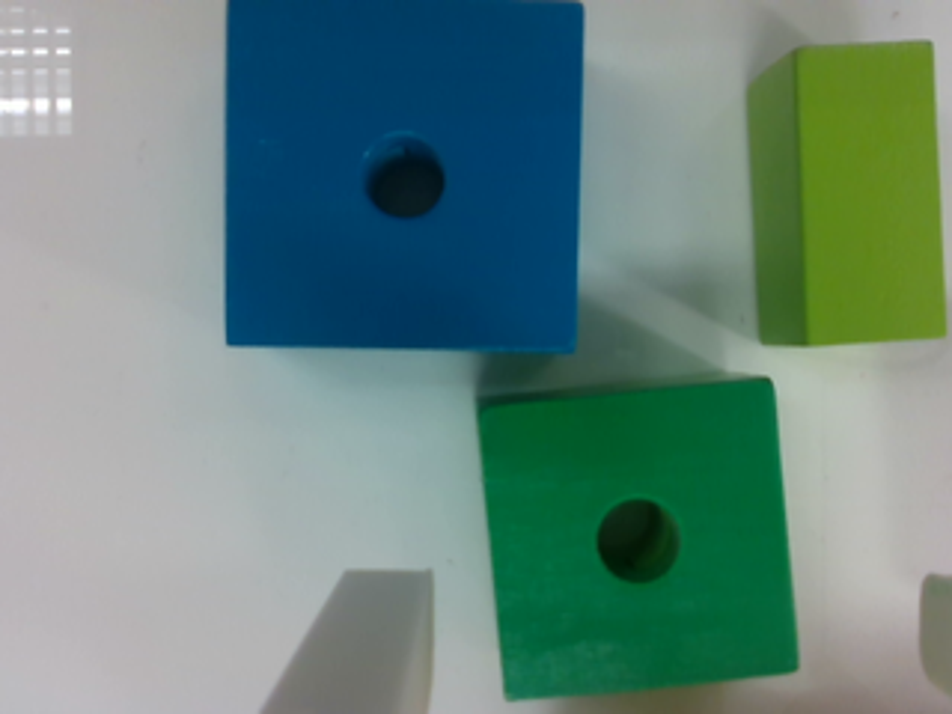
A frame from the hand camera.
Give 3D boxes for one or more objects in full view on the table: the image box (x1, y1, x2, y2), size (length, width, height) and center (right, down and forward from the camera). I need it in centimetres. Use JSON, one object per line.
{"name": "green block with hole", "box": [479, 378, 797, 699], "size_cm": [6.1, 5.9, 2.9], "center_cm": [3.2, 3.6, 19.8]}

